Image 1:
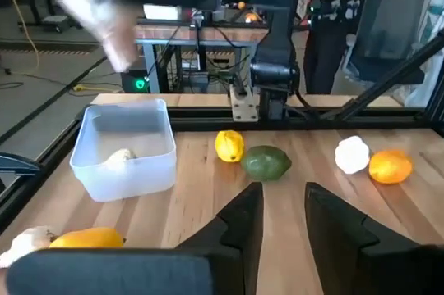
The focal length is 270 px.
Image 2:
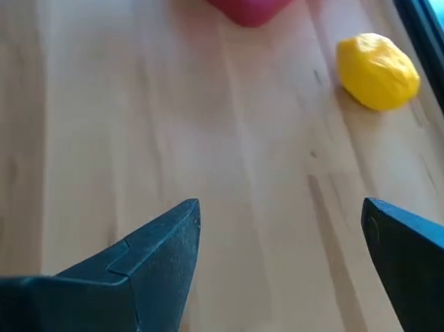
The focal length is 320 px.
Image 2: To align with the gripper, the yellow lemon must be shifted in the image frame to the left.
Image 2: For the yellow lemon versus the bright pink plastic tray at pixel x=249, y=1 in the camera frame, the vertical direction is down.
